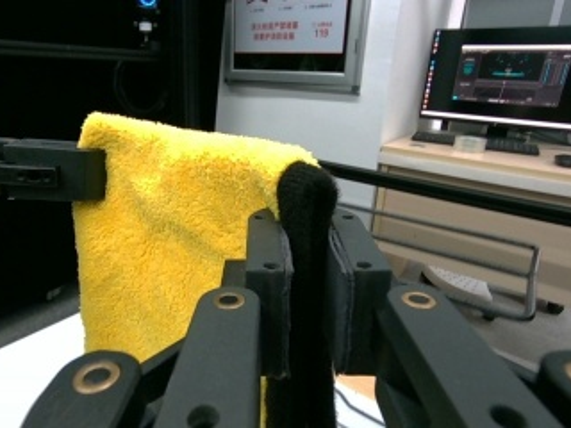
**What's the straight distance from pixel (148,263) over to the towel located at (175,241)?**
~0.8 inches

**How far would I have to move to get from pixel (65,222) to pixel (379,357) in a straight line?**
Looks like 68.3 inches.

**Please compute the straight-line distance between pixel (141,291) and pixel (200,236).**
2.0 inches

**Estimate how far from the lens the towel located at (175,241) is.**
Close to 6.4 inches.

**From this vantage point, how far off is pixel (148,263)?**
Close to 6.7 inches.

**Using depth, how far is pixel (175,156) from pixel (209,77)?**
Roughly 58.7 inches in a straight line.

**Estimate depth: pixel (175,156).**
Roughly 6.1 inches.

